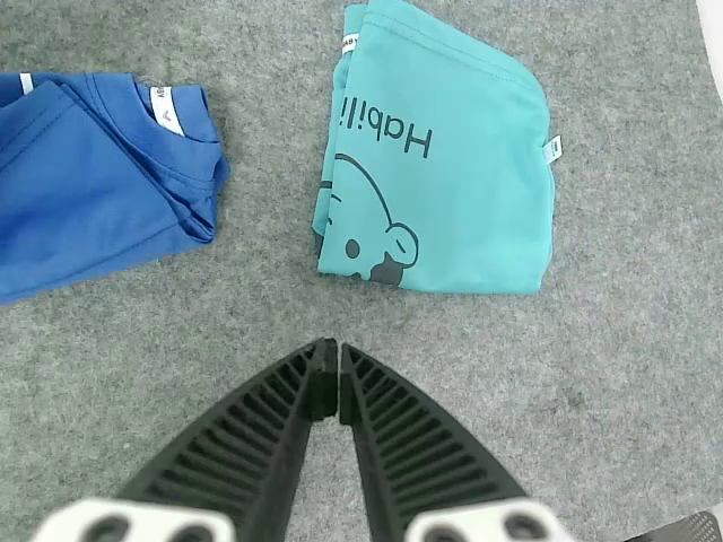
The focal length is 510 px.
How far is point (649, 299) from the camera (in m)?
0.383
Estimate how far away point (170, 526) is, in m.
0.069
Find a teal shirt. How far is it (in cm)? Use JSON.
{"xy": [441, 169], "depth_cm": 32.4}
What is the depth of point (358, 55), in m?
0.304
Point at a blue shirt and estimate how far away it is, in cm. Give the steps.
Location: (80, 182)
Edge pixels: (114, 73), (114, 271)
Size in pixels = 271 − 73 = 198 px
Physical size ≈ 10.3 cm
Depth = focal length × physical size ÷ size in pixels = 510 × 10.3 ÷ 198 = 26.5 cm
